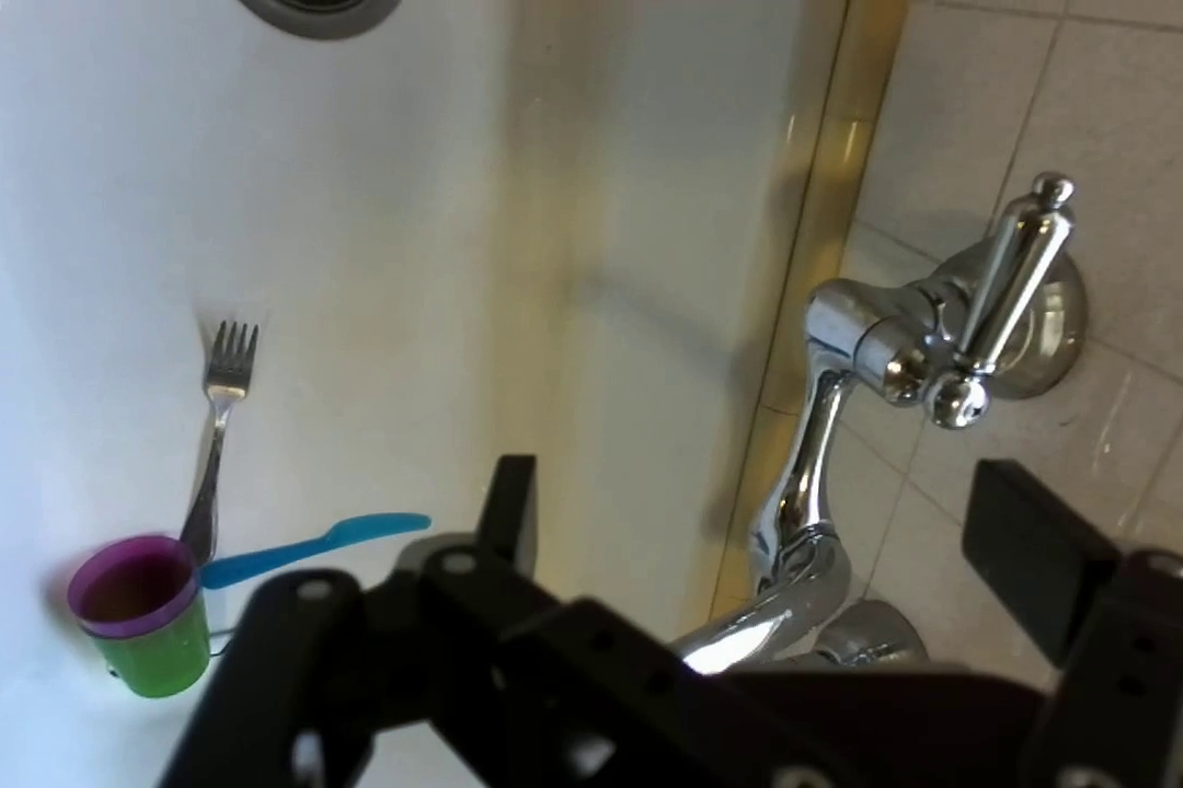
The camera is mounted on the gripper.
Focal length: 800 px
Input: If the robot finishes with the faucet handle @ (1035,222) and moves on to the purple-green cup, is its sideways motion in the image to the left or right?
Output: left
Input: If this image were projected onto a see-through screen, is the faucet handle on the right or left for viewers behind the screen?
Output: left
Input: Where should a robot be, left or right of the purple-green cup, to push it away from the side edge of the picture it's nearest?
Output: left
